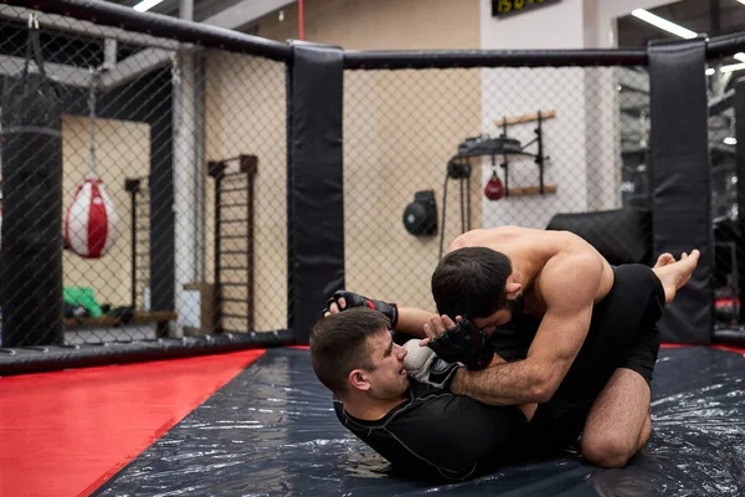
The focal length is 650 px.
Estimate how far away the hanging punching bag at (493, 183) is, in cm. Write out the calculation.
Opposite edges: (494, 170), (494, 201)
Actual size ≈ 23.2 cm
Apparent size = 201 - 170 = 31 px
Depth = focal length * actual size / apparent size = 650 * 23.2 / 31 = 486.5 cm
